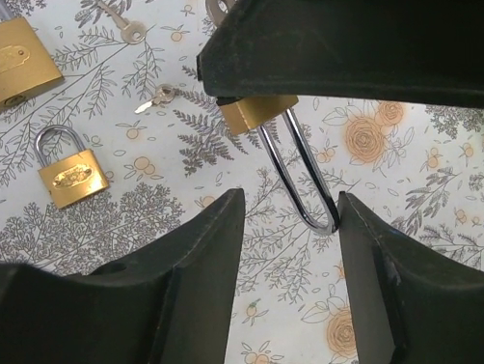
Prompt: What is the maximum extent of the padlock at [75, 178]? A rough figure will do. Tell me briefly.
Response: Estimated 0.06 meters.

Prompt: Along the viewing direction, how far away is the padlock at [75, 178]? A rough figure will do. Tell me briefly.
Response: Approximately 0.27 meters.

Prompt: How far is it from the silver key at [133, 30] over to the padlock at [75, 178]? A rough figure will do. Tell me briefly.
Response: Roughly 0.12 meters.

